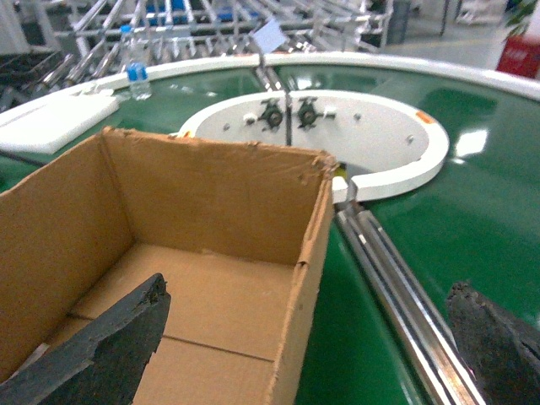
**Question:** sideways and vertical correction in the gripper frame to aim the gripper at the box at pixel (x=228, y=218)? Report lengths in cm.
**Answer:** left: 7.7; down: 17.7

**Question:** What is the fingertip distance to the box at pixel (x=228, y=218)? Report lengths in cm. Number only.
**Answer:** 37.6

